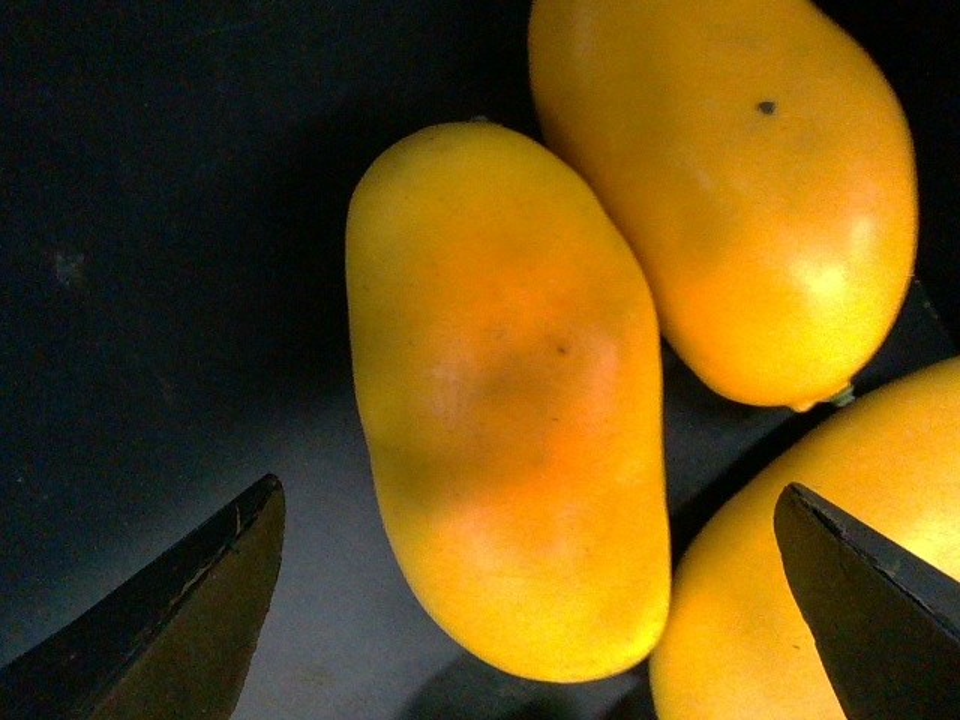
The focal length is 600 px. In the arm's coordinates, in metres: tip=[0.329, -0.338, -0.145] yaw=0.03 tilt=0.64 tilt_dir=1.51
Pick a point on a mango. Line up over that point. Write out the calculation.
Mango: at (510, 407)
Going straight down, the gripper lands at: (525, 499)
Offset right in the image ≈ -0.004 m
Offset up in the image ≈ 0.016 m
Image right, in the arm's axes = (cos(yaw), sin(yaw)) = (cos(0.03), sin(0.03)) = (1.000, 0.030)
Image up, in the arm's axes = (-sin(yaw), cos(yaw)) = (-0.030, 1.000)
Move = offset right × image right + offset up × image up = -0.004 × (1.000, 0.030) + 0.016 × (-0.030, 1.000) = (-0.004, 0.016) m
New position = tip + move = (0.329, -0.338) + (-0.004, 0.016) = (0.325, -0.322) m
Length of the move = √((-0.004)² + 0.016²) = 0.016 m
Already lined up (within 0.02 m)? 0.016 < 0.02, so yes
